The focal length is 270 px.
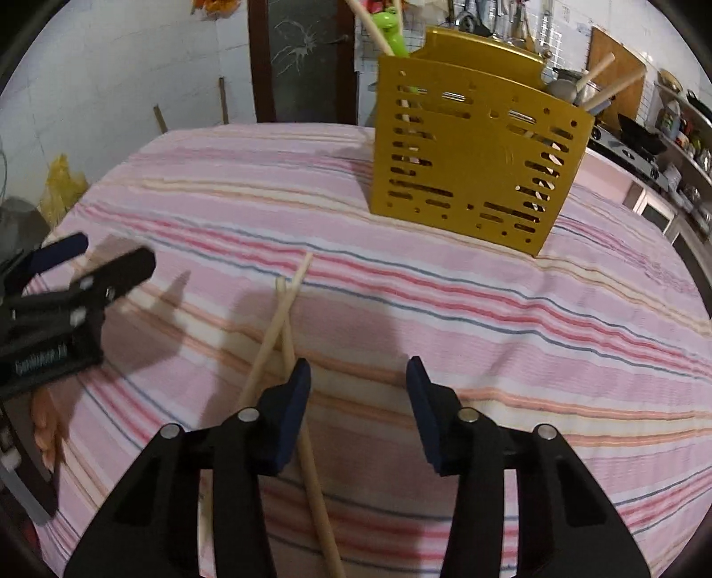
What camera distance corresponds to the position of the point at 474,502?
1.59 inches

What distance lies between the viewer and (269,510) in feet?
0.289

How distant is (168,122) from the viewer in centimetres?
97.0

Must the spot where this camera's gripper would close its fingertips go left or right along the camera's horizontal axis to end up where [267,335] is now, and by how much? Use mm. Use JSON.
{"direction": "left", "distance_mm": 49}

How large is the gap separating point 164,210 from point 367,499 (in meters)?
0.296

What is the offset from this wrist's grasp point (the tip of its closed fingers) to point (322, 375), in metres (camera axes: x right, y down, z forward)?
(-0.018, 0.005, 0.003)

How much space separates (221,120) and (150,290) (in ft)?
5.914

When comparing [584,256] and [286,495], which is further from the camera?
[584,256]

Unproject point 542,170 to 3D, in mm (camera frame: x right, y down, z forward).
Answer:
(132, -87, 149)

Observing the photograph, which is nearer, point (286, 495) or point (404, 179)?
point (286, 495)

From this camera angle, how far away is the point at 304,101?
1300 mm

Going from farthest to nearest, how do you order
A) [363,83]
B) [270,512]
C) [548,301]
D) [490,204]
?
1. [363,83]
2. [490,204]
3. [548,301]
4. [270,512]

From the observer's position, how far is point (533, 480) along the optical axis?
0.152 ft

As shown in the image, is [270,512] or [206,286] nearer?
[270,512]

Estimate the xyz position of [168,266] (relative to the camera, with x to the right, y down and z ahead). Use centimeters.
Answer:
(-14.6, -2.0, 17.6)

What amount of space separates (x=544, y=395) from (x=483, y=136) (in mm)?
166

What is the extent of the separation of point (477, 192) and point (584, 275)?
127 millimetres

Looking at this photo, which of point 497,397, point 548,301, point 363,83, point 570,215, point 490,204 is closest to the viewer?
point 497,397

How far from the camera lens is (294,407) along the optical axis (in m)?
0.084

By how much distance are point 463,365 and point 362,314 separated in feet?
0.208

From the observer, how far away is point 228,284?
168mm

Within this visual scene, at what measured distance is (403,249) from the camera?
0.625 ft

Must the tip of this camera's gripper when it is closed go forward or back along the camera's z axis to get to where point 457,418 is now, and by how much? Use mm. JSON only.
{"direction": "back", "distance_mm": 58}

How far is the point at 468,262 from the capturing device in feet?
0.605

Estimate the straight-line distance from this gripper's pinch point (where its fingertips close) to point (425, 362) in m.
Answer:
0.036

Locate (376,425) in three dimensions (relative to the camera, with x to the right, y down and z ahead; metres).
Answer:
(0.009, 0.061, 0.116)

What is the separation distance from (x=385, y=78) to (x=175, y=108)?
5.036 ft
